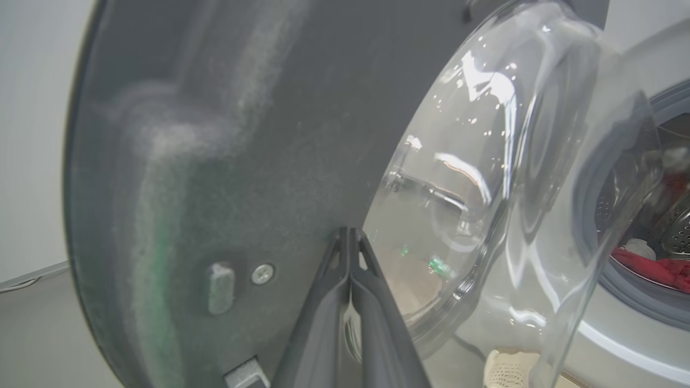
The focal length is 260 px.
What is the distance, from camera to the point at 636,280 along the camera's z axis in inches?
13.72
